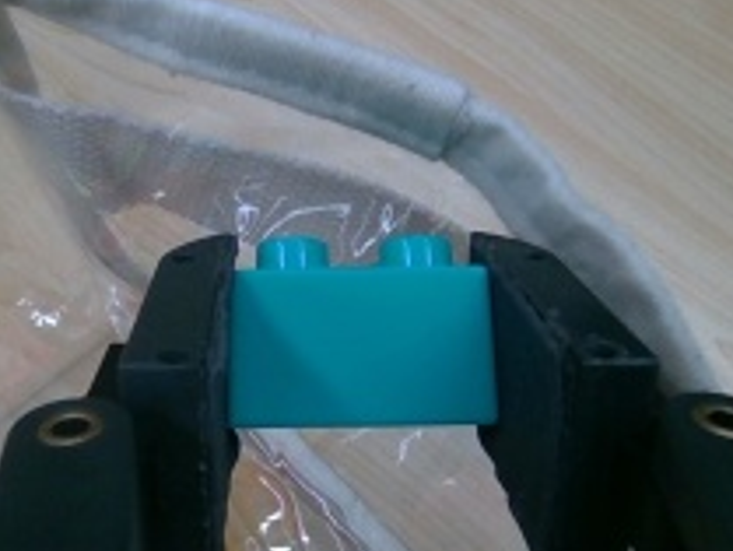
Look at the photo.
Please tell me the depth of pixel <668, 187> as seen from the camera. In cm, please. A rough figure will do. 32 cm
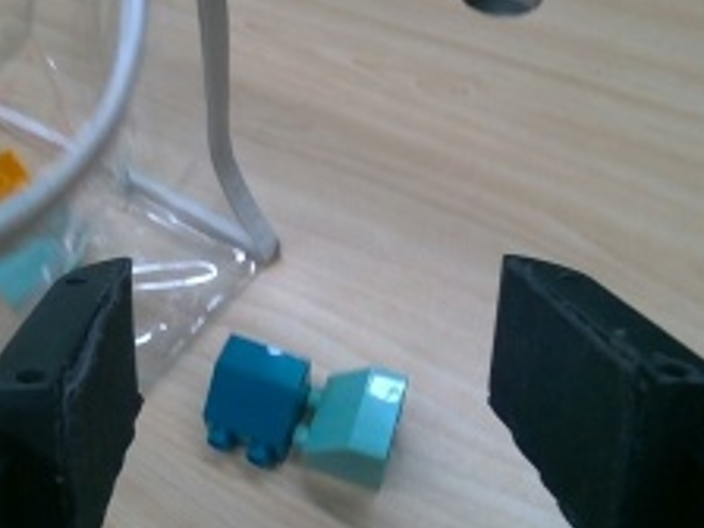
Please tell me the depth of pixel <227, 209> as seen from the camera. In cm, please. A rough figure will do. 32 cm
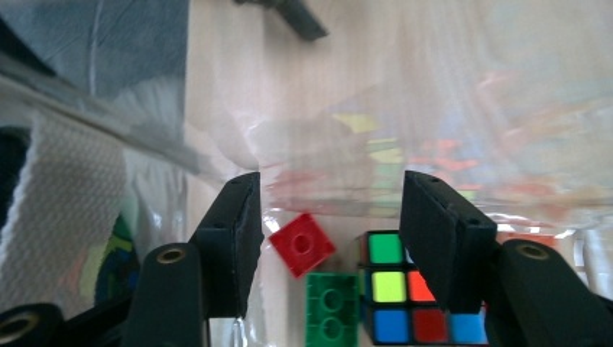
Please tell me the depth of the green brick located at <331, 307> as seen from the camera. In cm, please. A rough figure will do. 19 cm
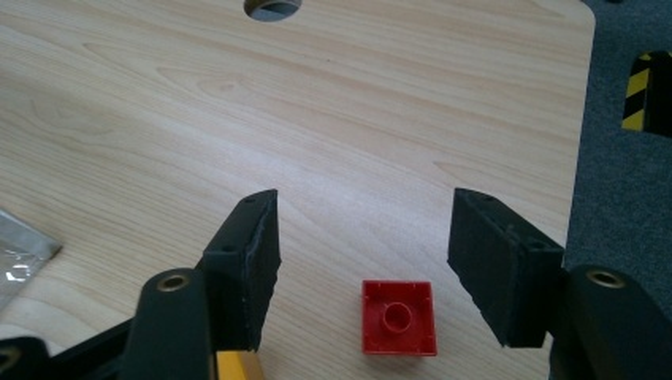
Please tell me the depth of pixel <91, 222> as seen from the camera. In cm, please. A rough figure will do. 20 cm
